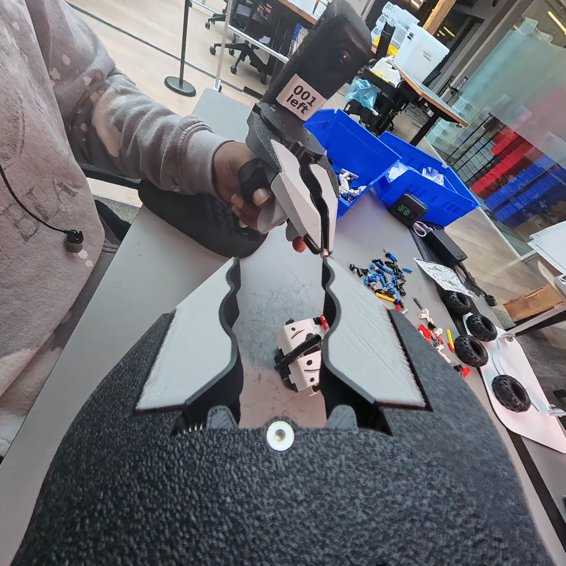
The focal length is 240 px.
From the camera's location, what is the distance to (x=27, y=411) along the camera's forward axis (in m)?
0.188

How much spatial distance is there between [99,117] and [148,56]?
272.4 cm

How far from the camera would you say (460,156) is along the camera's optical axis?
465.3 centimetres

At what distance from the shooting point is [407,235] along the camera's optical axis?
24.07 inches

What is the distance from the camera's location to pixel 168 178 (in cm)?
29.5

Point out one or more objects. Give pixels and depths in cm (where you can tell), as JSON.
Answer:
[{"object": "leaflet", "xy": [441, 275], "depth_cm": 52.9}, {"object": "small pale peg", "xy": [326, 253]}]

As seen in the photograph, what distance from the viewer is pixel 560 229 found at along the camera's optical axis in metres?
0.402

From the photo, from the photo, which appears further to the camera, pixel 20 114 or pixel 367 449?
pixel 20 114

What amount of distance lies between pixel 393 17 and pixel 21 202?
6.196 meters

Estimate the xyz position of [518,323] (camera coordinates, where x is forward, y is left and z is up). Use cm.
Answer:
(208.4, -206.4, -35.8)

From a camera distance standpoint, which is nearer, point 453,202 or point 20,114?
point 20,114

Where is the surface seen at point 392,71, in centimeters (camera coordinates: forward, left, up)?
(238.0, -109.7, 211.7)

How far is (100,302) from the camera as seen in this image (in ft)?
0.775

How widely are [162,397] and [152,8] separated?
4428 millimetres

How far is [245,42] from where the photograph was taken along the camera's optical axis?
2.746 meters

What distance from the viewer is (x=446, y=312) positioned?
48.2 cm

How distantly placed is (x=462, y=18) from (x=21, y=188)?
7944mm

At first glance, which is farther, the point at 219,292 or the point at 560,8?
the point at 560,8
